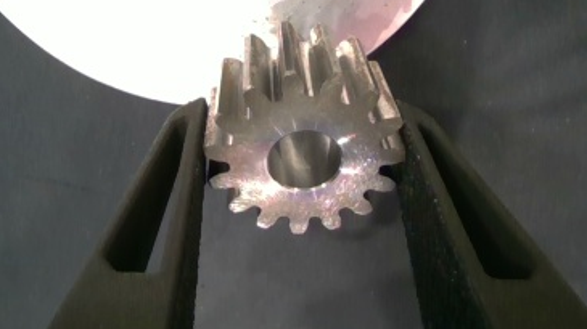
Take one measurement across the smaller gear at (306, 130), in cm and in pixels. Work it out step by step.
True span: about 4.6 cm
Edges: (291, 231), (321, 31)
Span in pixels = sqrt((321 - 291)^2 + (231 - 31)^2) = 202 px
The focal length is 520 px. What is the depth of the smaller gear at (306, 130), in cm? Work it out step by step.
Depth = focal length * true span / span in pixels = 520 * 4.6 / 202 = 11.8 cm
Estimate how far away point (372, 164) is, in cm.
10.9
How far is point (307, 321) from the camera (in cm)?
23.1
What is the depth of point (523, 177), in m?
0.188
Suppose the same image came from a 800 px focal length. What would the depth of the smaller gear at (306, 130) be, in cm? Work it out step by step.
Depth = focal length * true span / span in pixels = 800 * 4.6 / 202 = 18.2 cm
